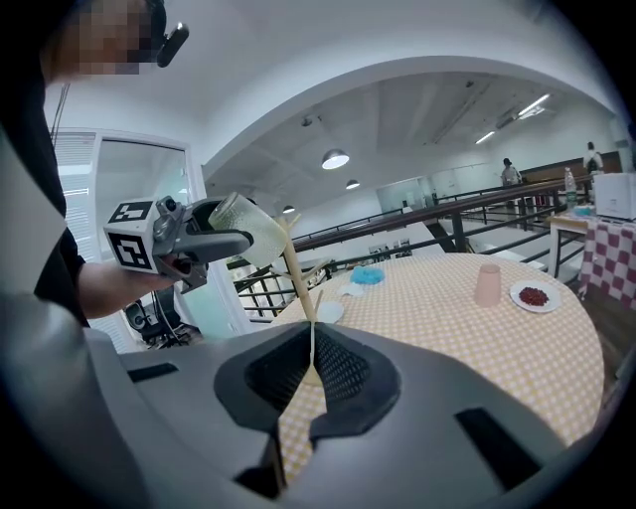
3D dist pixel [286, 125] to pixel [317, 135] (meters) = 1.04
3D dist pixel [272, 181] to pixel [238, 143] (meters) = 4.35
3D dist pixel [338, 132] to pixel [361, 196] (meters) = 3.27
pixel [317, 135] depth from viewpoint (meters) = 3.50
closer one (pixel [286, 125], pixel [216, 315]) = pixel [216, 315]
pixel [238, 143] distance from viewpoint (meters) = 1.26
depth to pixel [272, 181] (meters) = 5.27
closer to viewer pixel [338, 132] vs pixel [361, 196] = pixel [338, 132]
